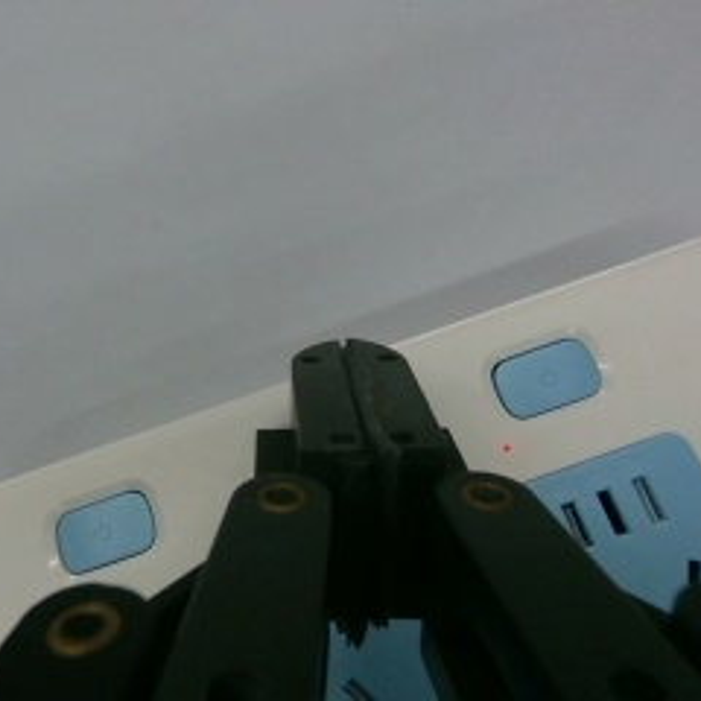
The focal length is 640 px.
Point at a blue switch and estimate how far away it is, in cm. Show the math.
Pixel: (103, 533)
Endpoints: (60, 547), (149, 517)
Size in the image = sqrt((149 - 60)**2 + (547 - 517)**2) = 94 px
Actual size ~ 1.7 cm
Distance from the camera = focal length * actual size / size in the image = 640 * 1.7 / 94 = 11.6 cm
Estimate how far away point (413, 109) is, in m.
0.169
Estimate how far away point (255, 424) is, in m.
0.116
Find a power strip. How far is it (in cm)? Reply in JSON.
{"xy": [682, 349], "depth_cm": 11.1}
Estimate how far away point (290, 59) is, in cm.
17.9
